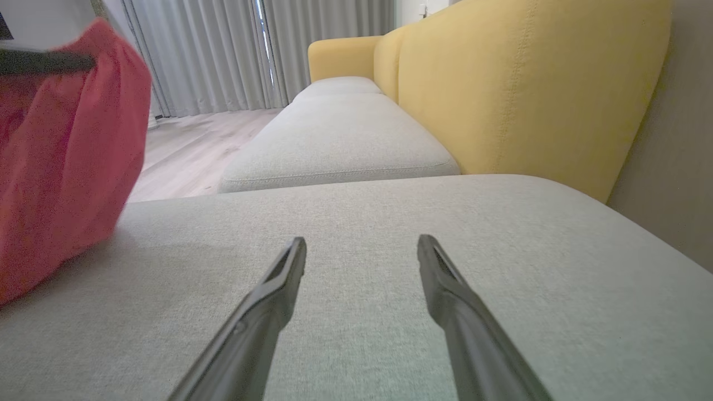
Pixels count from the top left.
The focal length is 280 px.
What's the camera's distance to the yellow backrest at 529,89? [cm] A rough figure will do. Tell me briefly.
Approximately 47 cm.
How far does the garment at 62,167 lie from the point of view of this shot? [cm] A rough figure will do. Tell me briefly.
The camera is 21 cm from the garment at 62,167.
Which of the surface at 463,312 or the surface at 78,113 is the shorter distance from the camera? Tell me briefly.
the surface at 463,312
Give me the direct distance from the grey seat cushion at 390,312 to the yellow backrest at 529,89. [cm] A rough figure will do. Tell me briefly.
I get 49 cm.
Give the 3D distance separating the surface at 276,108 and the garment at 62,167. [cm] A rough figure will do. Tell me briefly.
Roughly 355 cm in a straight line.
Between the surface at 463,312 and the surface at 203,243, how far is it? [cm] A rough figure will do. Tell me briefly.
Straight line: 28 cm.
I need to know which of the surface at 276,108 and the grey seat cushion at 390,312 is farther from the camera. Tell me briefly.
It would be the surface at 276,108.
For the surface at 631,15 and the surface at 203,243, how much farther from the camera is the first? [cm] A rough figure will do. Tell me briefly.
Something like 12 cm.
